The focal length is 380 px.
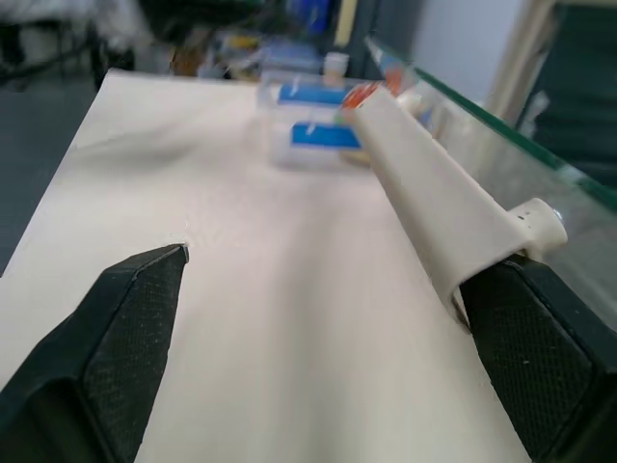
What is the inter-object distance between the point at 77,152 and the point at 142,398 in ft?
1.124

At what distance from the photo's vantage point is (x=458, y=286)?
88 mm

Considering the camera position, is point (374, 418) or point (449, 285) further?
point (374, 418)

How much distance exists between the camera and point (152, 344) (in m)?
0.078

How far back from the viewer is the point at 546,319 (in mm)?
63

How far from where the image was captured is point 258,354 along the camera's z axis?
0.194m

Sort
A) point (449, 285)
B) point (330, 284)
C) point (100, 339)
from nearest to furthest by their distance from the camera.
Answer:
point (100, 339) → point (449, 285) → point (330, 284)

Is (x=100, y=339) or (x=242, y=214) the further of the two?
(x=242, y=214)

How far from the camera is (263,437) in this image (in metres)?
0.157

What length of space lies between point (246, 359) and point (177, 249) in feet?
0.371

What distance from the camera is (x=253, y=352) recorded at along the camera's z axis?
0.194m

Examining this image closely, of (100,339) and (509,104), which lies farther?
(509,104)

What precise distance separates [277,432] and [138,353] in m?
0.111

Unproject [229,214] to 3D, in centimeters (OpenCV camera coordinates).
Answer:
(-5.7, -1.2, 29.8)

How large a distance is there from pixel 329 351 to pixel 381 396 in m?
0.034

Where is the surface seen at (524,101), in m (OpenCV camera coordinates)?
(0.145, -0.084, 0.246)

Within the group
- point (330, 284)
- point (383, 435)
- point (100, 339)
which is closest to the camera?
point (100, 339)

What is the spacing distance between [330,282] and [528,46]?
190 mm

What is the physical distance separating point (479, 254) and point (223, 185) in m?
0.279

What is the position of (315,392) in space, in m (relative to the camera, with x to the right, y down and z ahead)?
(0.006, 0.076, 0.177)

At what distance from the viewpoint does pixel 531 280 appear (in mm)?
68

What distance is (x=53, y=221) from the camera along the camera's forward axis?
26.1cm

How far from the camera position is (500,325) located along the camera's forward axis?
74 mm
